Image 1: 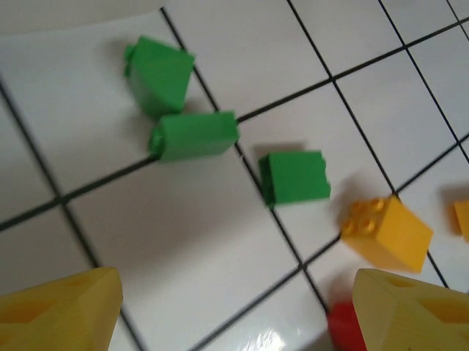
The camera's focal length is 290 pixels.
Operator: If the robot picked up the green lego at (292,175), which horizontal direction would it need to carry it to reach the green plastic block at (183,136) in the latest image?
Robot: left
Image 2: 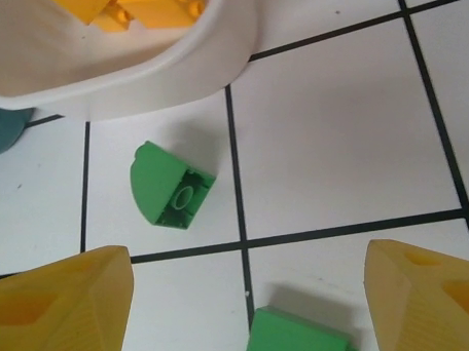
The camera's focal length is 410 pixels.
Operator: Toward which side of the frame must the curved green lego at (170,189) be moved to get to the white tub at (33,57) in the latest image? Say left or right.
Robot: left
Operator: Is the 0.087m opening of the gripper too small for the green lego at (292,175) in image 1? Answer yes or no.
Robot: No.
